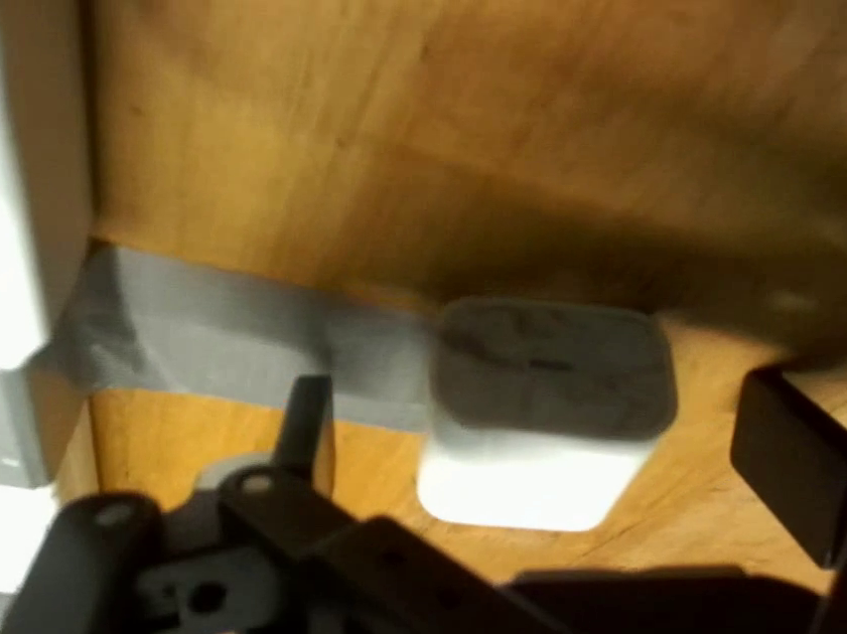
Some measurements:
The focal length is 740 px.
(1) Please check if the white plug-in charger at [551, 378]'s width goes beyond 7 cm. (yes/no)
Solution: no
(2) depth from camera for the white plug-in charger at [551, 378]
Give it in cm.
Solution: 12.7
